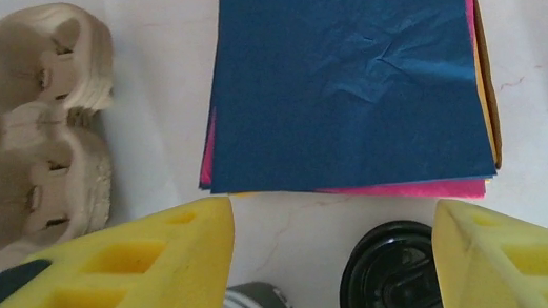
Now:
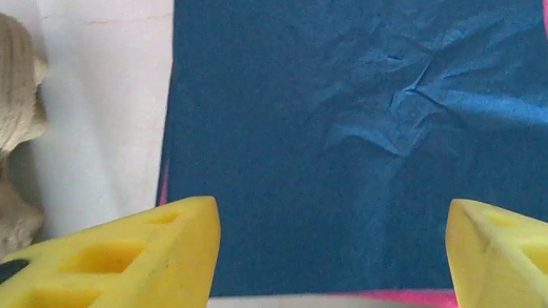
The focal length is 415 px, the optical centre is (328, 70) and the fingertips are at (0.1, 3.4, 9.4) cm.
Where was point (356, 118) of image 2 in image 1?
[343, 78]
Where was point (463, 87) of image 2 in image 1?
[413, 56]
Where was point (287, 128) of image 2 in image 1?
[296, 86]
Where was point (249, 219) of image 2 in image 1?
[270, 144]
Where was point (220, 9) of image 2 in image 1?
[251, 10]
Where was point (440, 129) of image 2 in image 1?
[397, 84]
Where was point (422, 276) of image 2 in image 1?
[386, 175]
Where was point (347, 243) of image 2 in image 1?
[336, 157]
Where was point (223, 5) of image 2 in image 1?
[253, 7]
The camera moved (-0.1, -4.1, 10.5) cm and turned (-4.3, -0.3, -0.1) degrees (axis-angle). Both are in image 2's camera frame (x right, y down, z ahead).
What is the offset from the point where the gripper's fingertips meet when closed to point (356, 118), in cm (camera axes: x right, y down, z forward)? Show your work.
Match in image 1: (343, 78)
Lens distortion: small
Corrected for the turn = (343, 78) rotated by (4.3, 0.3, 0.1) degrees = (345, 47)
Shift in y = 47 - 118 = -71 px
Pixels from centre = 47 - 70 = -23 px
Depth = (focal length · move down - pixels from centre · move ahead) / shift = (415 · (-4.1) - (-23) · 10.5) / (-71) = (-1701.5 - (-241.5)) / (-71) = -1460 / (-71) = 20.6 cm
Right of the camera = (x - centre x) · depth / focal length = (356 - 328) · 20.6 / 415 = 1.4 cm
Down from the camera = (y - centre y) · depth / focal length = (118 - 70) · 20.6 / 415 = 2.4 cm
From the fingertips = (right, down, depth) - fingertips = (1.4, 2.4, 20.6) - (0.1, 3.4, 9.4) = (1.3, -1.0, 11.2) cm
Would closing now pinch that exact spot? no
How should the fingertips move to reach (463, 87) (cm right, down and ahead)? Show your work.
Match in image 1: (413, 56)
Lens distortion: small
Corrected for the turn = (413, 56) rotated by (4.3, 0.3, 0.1) degrees = (416, 25)
Shift in y = 25 - 87 = -62 px
Pixels from centre = 25 - 70 = -45 px
Depth = (focal length · move down - pixels from centre · move ahead) / shift = (415 · (-4.1) - (-45) · 10.5) / (-62) = (-1701.5 - (-472.5)) / (-62) = -1229 / (-62) = 19.8 cm
Right of the camera = (x - centre x) · depth / focal length = (463 - 328) · 19.8 / 415 = 6.4 cm
Down from the camera = (y - centre y) · depth / focal length = (87 - 70) · 19.8 / 415 = 0.8 cm
From the fingertips = (right, down, depth) - fingertips = (6.4, 0.8, 19.8) - (0.1, 3.4, 9.4) = (6.3, -2.6, 10.4) cm
Would closing now pinch that exact spot? no
